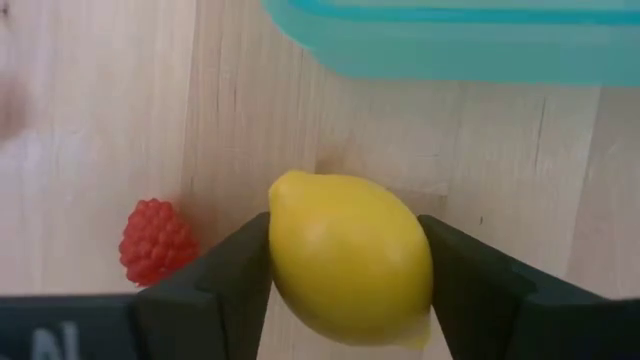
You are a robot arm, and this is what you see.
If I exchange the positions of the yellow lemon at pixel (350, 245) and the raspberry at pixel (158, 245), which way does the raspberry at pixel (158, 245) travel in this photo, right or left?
Right
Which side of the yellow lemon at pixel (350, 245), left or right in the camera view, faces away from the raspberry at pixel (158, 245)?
Right
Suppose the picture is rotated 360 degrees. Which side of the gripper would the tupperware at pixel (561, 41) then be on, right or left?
Right
